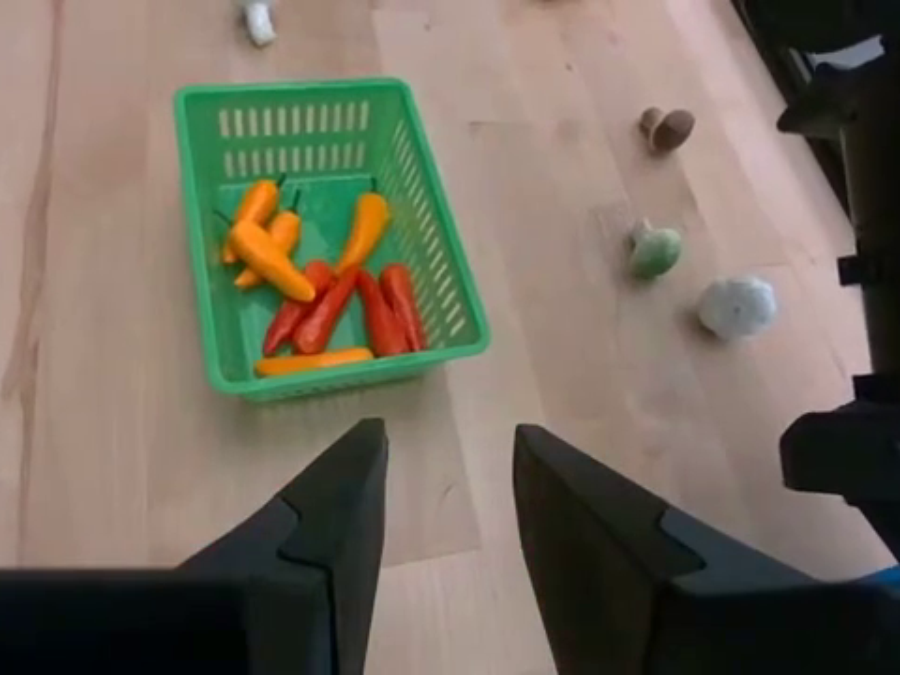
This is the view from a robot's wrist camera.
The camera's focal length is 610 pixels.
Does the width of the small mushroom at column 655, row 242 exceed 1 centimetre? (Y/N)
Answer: Y.
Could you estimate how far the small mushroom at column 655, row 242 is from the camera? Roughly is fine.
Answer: The distance from the camera to the small mushroom at column 655, row 242 is 33 centimetres.
